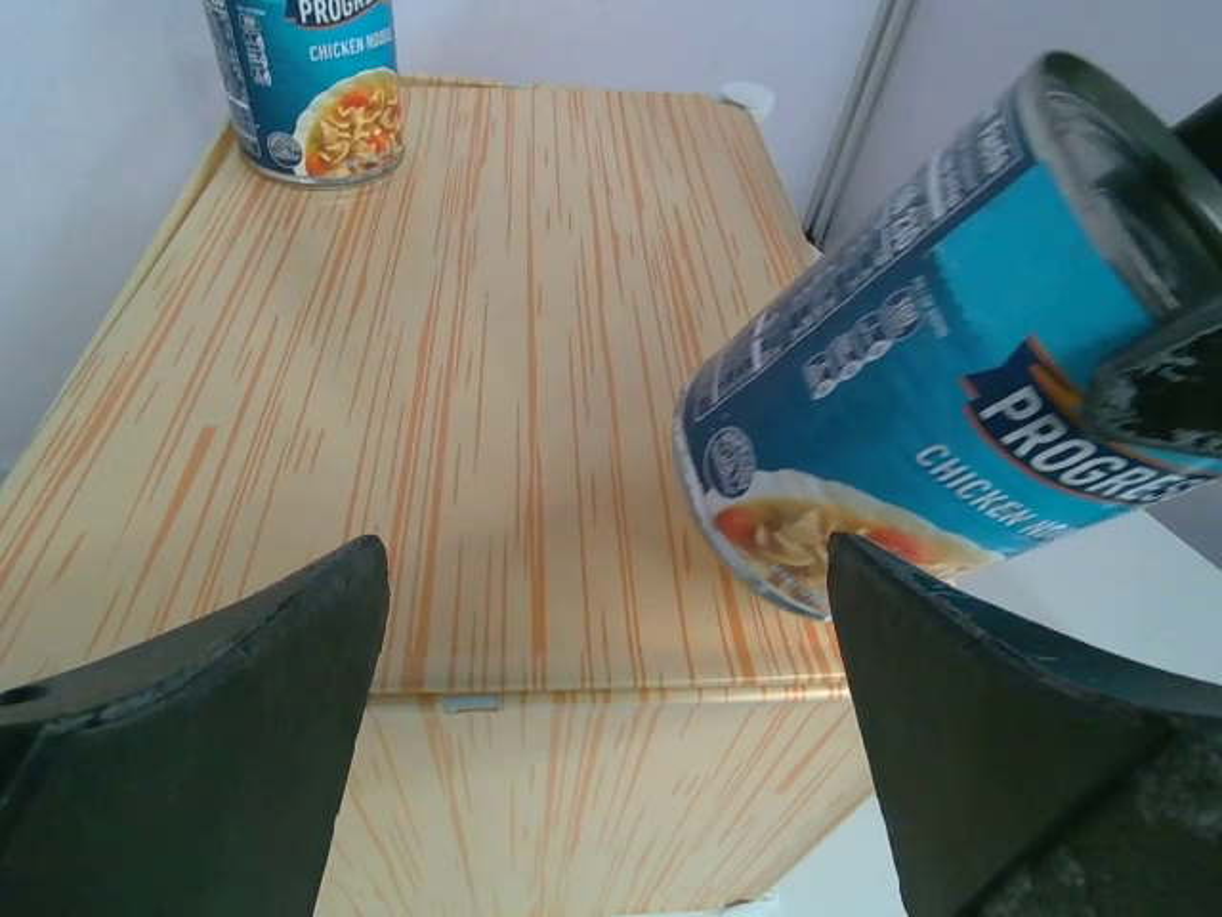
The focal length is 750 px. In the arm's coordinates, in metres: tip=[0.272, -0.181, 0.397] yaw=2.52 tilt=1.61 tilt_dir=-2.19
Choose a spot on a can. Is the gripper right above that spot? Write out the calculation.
Can: pixel (898, 402)
Where the gripper would land: (572, 731)
Gap right in the image ≈ 0.052 m
Gap up in the image ≈ 0.015 m
Image right, in the arm's axes = (cos(yaw), sin(yaw)) = (cos(2.52), sin(2.52)) = (-0.813, 0.582)
Image up, in the arm's axes = (-sin(yaw), cos(yaw)) = (-0.582, -0.813)
Move = gap right × image right + gap up × image up = 0.052 × (-0.813, 0.582) + 0.015 × (-0.582, -0.813) = (-0.051, 0.018) m
New position = tip + move = (0.272, -0.181) + (-0.051, 0.018) = (0.221, -0.163) m
Distance to move = √((-0.051)² + 0.018²) = 0.054 m
Lined up (within 0.02 m)? 0.054 ≥ 0.02, so no
